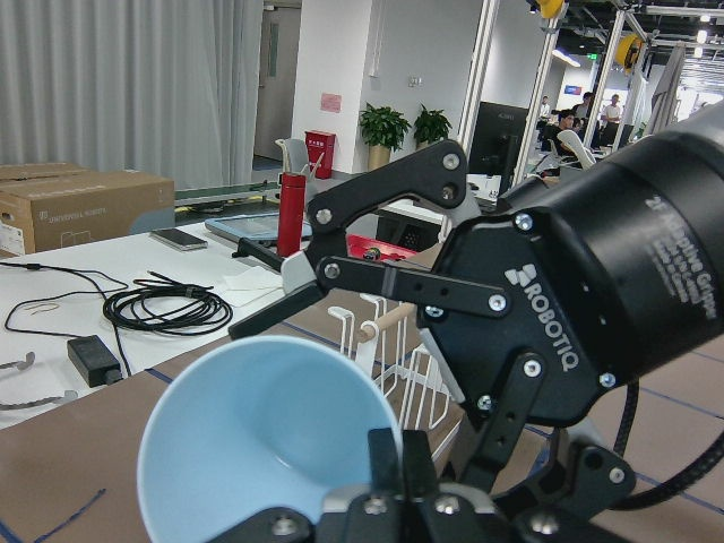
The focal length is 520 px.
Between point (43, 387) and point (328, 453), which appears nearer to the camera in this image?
point (328, 453)

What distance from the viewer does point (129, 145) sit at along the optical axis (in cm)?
385.3

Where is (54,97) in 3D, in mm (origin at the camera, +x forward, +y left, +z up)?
(3340, 1979, 1124)

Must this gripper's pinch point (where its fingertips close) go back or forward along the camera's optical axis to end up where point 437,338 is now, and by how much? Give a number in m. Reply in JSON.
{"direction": "forward", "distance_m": 0.028}

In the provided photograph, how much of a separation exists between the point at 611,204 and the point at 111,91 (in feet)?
13.46

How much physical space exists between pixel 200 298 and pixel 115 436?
53.8cm

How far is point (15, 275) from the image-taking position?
3.566ft

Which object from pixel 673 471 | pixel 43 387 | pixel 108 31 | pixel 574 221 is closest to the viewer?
pixel 574 221

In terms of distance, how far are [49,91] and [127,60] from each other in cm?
58.0

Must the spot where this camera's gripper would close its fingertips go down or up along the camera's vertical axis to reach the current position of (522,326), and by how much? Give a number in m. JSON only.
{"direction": "up", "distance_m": 0.039}

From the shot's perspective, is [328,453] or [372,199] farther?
[328,453]

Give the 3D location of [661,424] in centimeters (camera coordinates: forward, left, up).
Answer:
(74.3, -42.1, -21.5)

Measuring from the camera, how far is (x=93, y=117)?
3.58m

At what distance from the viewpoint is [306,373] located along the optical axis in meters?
0.20

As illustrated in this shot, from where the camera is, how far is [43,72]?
3.24m

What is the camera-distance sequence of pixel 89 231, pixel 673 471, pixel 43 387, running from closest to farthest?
pixel 673 471 → pixel 43 387 → pixel 89 231

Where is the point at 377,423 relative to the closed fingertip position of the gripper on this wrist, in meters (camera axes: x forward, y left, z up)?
(0.015, 0.008, 0.007)

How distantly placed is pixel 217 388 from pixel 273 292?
1009 millimetres

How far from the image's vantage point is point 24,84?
125.14 inches

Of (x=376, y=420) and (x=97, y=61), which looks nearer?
(x=376, y=420)

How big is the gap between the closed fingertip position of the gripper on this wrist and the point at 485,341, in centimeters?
5.3

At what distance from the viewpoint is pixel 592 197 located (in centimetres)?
17.5

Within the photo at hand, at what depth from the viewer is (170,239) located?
1.41 metres

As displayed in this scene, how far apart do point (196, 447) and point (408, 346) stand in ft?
2.25

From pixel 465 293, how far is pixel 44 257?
127.3 centimetres

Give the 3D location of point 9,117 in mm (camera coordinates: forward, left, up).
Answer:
(3153, 2144, 946)

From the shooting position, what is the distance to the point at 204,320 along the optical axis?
1.00 meters
